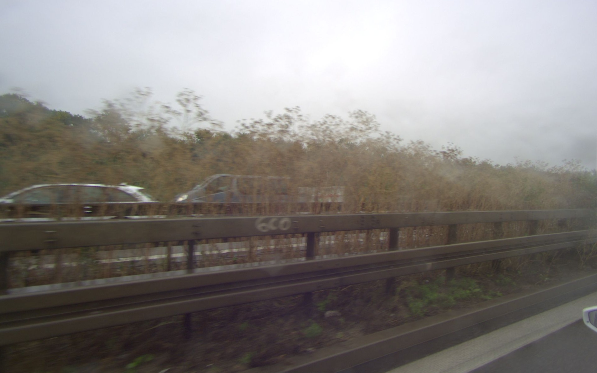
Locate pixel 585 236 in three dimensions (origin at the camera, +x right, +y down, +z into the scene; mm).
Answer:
(6086, 986, 6541)

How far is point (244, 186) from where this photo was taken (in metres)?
3.81

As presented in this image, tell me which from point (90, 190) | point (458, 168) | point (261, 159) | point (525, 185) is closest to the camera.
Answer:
point (90, 190)

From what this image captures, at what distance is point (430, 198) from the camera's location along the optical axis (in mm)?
4726

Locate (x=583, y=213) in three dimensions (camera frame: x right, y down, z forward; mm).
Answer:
(6608, 544, 7153)

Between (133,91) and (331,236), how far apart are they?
296 centimetres

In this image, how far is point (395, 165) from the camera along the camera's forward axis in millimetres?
4249

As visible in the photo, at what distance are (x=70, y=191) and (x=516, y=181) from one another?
8009mm

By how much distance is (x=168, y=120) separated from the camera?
11.4 feet

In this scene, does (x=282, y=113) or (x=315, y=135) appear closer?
(x=282, y=113)

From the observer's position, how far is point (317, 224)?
340cm

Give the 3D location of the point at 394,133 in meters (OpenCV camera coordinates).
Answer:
(1.47, -0.83, 4.81)

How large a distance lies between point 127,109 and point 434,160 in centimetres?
418

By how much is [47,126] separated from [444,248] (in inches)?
1156

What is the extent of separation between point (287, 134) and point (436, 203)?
9.51ft

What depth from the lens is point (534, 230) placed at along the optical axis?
6.11 meters

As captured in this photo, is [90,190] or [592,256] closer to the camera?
[90,190]

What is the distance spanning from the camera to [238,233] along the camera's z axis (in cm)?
286

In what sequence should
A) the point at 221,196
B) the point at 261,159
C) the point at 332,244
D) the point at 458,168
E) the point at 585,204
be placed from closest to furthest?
the point at 261,159
the point at 221,196
the point at 332,244
the point at 458,168
the point at 585,204

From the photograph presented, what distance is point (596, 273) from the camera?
5.43 metres

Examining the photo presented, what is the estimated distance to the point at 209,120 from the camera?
347 centimetres

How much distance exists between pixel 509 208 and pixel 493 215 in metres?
1.28

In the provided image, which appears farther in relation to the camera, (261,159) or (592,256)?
(592,256)
